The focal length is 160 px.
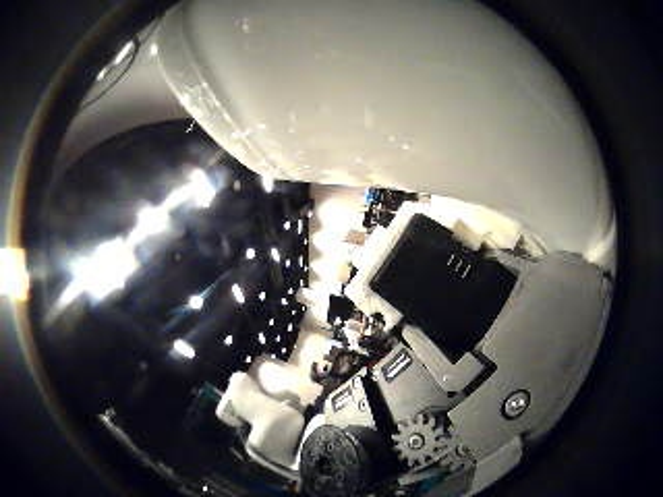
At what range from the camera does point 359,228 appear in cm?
572.0

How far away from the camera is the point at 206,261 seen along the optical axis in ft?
9.153

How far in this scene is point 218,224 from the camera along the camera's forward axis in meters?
2.924
